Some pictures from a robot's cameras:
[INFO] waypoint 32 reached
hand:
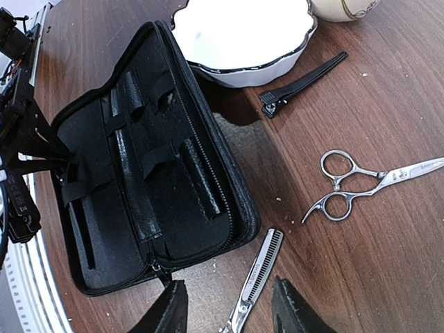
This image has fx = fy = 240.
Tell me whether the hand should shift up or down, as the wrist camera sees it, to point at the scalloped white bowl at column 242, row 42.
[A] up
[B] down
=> [A] up
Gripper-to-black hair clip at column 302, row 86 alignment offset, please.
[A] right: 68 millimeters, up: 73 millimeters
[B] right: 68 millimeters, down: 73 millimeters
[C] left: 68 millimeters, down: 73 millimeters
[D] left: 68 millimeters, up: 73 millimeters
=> [A] right: 68 millimeters, up: 73 millimeters
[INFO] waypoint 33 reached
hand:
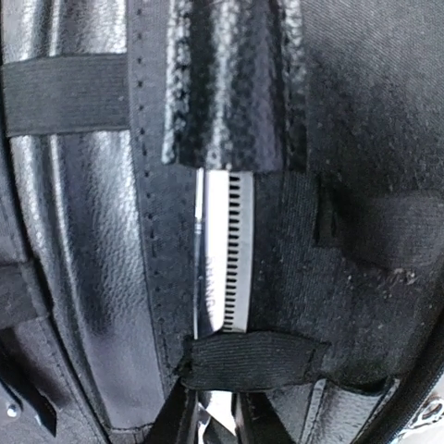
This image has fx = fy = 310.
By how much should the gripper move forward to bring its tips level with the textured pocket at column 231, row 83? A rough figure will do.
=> 6 millimeters
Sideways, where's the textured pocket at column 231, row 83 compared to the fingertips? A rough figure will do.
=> Right: 2 millimeters
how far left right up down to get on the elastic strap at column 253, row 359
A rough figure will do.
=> Right: 11 millimeters, up: 16 millimeters
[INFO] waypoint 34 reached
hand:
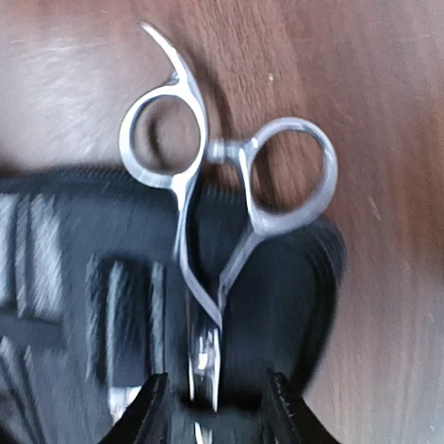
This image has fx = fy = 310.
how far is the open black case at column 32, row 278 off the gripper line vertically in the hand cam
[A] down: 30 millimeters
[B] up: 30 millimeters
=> [B] up: 30 millimeters
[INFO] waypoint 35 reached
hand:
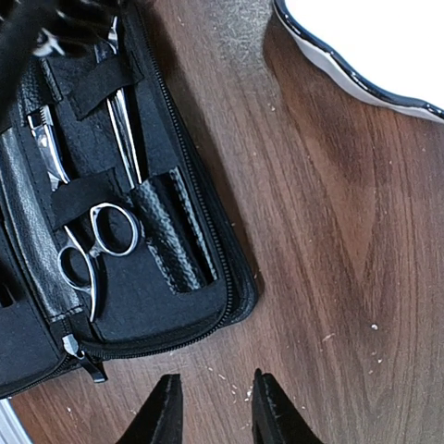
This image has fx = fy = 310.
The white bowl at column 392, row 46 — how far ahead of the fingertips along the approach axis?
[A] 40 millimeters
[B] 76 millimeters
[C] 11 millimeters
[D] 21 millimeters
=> [A] 40 millimeters
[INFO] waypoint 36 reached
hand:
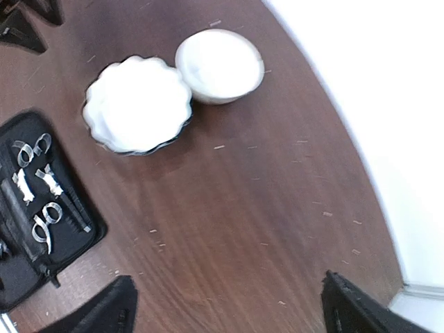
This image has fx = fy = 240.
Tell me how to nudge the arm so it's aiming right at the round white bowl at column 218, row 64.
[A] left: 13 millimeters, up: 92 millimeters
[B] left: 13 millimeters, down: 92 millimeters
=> [A] left: 13 millimeters, up: 92 millimeters
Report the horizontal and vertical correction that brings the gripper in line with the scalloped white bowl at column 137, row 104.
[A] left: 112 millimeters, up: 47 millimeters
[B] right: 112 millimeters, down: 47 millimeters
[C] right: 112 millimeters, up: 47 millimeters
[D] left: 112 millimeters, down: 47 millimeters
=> [A] left: 112 millimeters, up: 47 millimeters
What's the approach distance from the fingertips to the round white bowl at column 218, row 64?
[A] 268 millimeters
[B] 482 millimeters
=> [A] 268 millimeters
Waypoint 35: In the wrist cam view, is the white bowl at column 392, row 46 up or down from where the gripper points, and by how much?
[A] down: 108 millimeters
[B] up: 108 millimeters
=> [B] up: 108 millimeters
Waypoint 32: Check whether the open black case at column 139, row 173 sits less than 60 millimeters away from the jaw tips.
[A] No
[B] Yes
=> [A] No
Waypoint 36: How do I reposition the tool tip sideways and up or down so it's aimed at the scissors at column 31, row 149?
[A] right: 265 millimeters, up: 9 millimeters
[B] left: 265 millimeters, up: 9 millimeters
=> [B] left: 265 millimeters, up: 9 millimeters
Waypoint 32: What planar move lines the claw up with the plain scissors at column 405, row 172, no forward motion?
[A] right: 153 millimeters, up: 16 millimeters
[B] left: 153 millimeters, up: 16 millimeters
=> [A] right: 153 millimeters, up: 16 millimeters
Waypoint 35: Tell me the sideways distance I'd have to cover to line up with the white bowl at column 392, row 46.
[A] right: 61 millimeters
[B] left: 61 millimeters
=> [A] right: 61 millimeters
